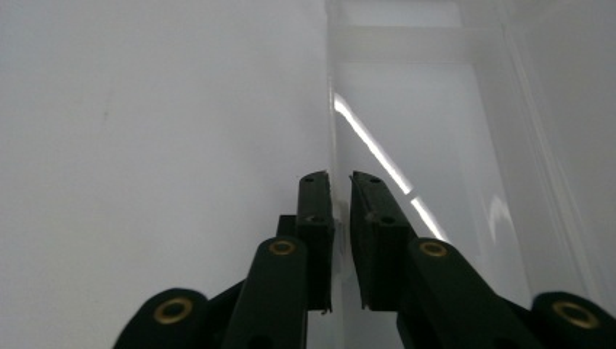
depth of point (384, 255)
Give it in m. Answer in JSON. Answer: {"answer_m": 0.08}
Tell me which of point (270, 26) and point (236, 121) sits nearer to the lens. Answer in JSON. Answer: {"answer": "point (236, 121)"}
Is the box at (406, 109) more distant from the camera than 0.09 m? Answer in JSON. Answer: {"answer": true}
